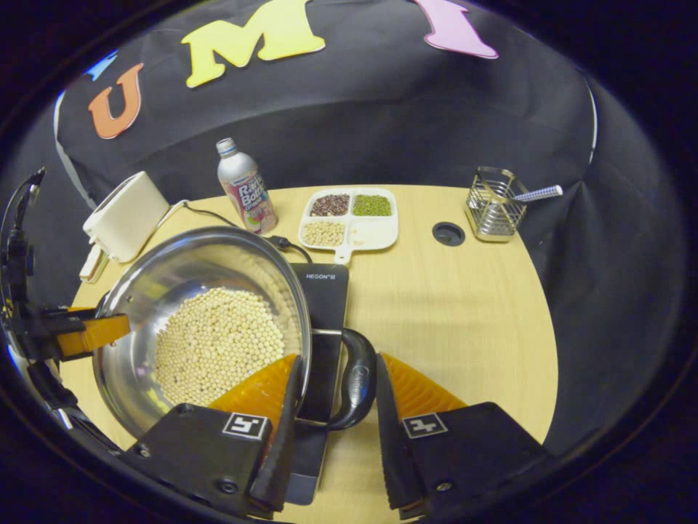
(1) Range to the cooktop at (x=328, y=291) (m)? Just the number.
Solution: 0.24
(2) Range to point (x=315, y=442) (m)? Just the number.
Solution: 0.14
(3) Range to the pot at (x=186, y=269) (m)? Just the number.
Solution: 0.22
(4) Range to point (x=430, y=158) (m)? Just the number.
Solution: 0.47
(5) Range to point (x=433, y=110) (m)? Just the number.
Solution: 0.36
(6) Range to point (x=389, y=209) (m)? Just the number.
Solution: 0.36
